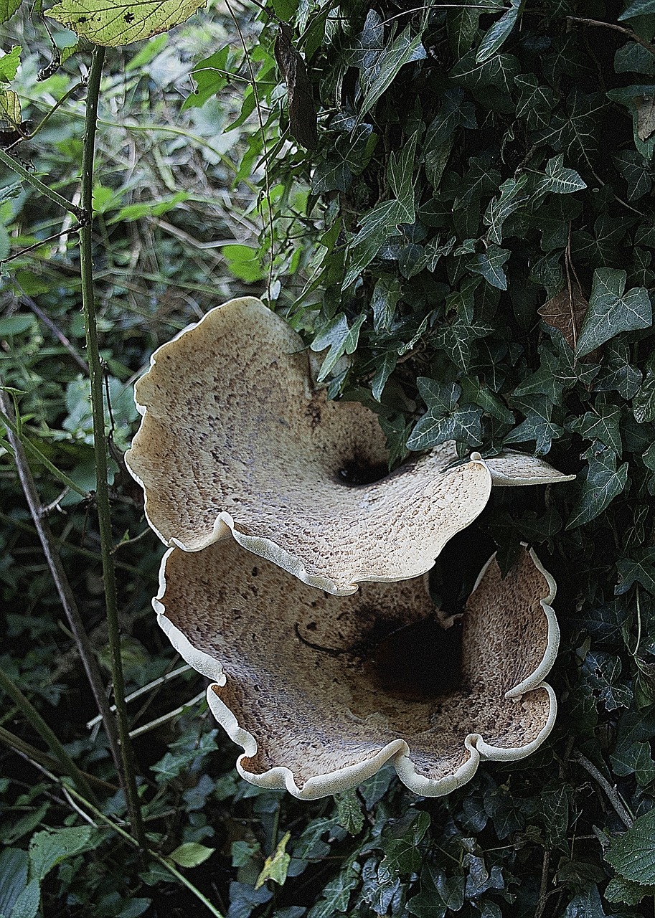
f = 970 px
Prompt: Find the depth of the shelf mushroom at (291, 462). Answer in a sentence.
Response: The shelf mushroom at (291, 462) has a depth from the camera of 708 millimetres.

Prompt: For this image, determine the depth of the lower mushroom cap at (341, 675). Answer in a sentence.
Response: In camera coordinates, the lower mushroom cap at (341, 675) has a depth of 704 millimetres.

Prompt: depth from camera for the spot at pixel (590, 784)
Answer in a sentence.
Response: Relative to the camera, the spot at pixel (590, 784) sits at a depth of 658 millimetres.

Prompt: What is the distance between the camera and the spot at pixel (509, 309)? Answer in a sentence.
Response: In this image, the depth of the spot at pixel (509, 309) is roughly 639 millimetres.

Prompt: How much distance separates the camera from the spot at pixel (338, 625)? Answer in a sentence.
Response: The distance from the camera to the spot at pixel (338, 625) is 726 millimetres.

